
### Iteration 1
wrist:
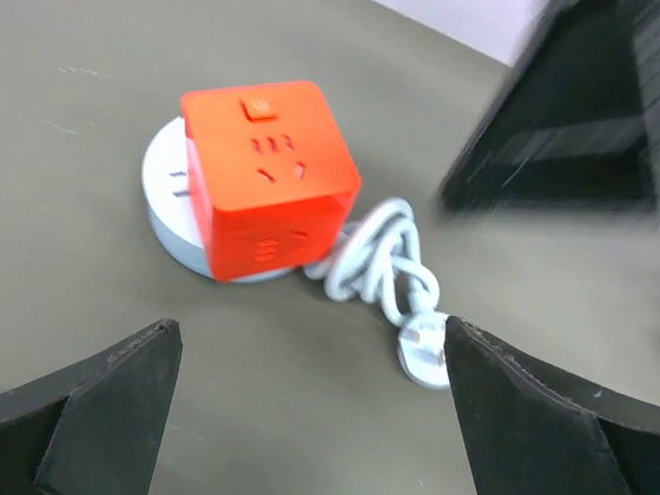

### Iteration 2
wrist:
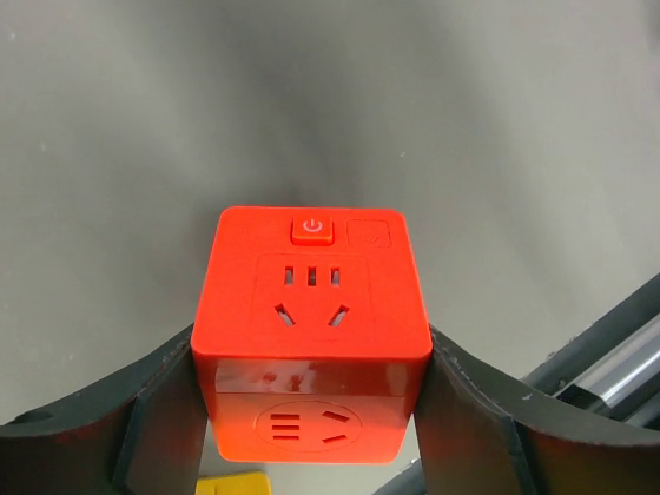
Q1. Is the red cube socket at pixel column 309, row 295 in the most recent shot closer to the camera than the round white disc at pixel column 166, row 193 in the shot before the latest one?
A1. Yes.

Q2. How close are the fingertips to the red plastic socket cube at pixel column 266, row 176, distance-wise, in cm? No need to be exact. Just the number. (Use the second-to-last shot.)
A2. 6

